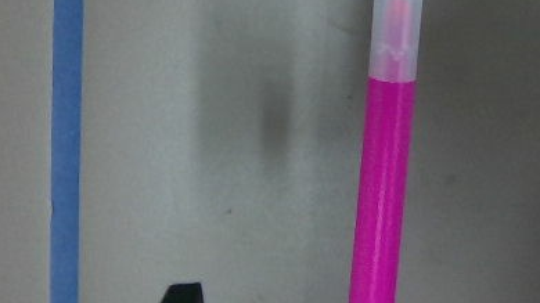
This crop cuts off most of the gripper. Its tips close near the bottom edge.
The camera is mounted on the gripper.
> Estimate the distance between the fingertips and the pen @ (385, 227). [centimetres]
The pen is 5.0cm away.
